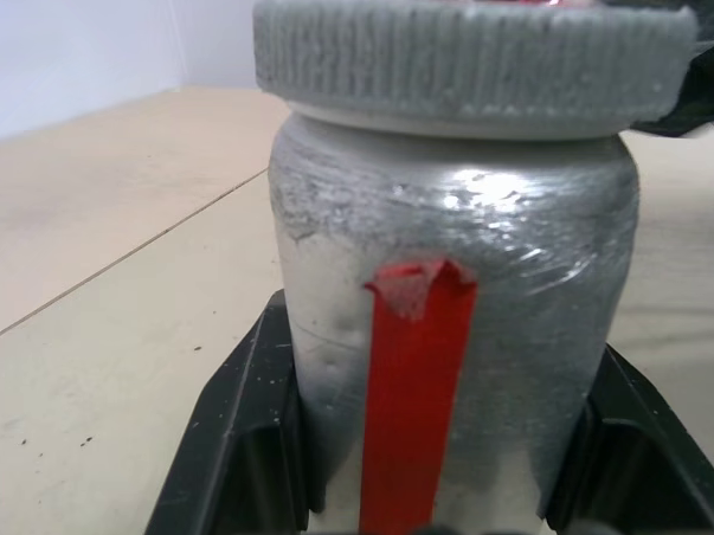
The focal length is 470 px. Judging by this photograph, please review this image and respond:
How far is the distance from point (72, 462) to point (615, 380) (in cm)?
17.4

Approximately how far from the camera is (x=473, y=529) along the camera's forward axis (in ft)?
0.22

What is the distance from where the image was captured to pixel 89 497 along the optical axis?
0.15m

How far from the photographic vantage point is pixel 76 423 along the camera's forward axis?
7.02 inches

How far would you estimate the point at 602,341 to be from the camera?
0.195 ft

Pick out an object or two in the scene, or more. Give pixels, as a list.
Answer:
- jar (448,335)
- ribbed grey lid (470,55)

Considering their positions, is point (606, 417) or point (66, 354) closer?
point (606, 417)

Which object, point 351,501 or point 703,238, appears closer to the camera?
point 351,501

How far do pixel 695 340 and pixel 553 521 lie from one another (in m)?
0.17

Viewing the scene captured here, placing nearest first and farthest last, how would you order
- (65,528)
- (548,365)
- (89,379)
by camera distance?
(548,365) → (65,528) → (89,379)

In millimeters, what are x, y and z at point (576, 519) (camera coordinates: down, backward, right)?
(36, -66, 31)

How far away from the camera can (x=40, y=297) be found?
0.860 ft

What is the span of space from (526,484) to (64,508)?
0.15m

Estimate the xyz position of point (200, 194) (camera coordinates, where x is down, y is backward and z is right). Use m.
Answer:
(-0.058, -0.372, -0.124)

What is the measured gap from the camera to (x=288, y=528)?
0.07m

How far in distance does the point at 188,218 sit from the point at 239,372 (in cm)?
29.6

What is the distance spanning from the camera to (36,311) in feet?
0.82

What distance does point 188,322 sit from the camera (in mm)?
230
